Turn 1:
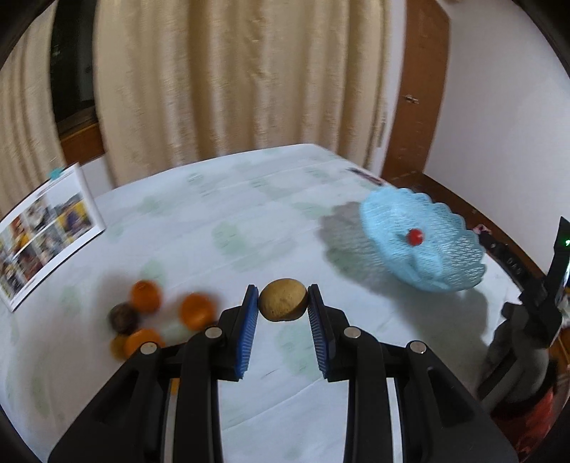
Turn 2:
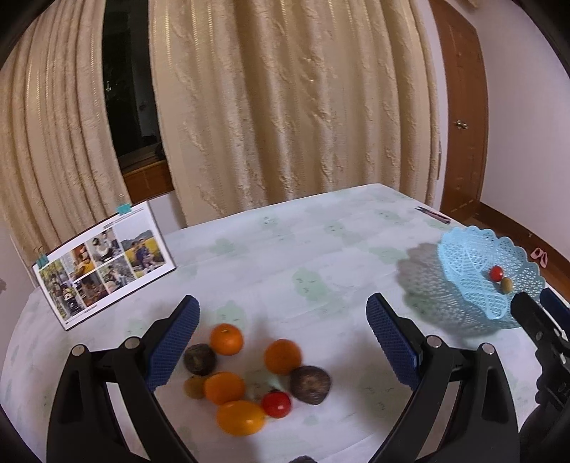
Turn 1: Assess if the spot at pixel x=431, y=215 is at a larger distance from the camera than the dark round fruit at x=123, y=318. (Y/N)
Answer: Y.
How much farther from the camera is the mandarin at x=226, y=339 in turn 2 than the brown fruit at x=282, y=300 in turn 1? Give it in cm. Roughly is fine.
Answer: 11
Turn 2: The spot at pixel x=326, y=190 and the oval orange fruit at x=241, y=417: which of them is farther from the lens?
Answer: spot at pixel x=326, y=190
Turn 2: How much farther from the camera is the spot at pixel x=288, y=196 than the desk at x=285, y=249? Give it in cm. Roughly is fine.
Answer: 31
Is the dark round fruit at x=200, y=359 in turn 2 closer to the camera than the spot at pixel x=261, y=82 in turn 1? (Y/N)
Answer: Y.
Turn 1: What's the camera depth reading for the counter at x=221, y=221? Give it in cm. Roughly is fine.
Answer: 34
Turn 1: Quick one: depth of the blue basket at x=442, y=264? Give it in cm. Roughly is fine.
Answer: 28
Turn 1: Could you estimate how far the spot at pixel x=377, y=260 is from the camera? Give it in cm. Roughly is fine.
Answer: 29
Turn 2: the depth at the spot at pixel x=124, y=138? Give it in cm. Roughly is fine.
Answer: 69
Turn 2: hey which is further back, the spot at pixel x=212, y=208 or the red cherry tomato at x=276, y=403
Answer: spot at pixel x=212, y=208
